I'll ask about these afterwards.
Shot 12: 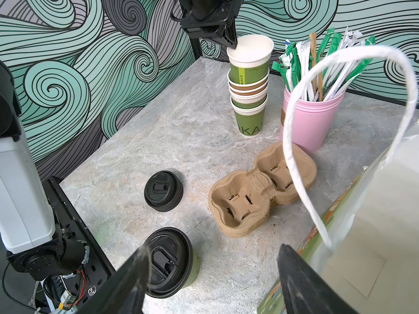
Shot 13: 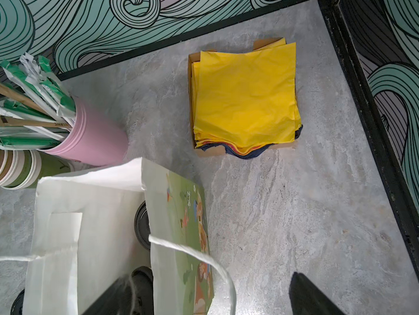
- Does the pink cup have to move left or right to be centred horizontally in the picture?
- Right.
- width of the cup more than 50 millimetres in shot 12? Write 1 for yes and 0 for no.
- 1
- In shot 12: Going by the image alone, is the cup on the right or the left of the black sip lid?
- Right.
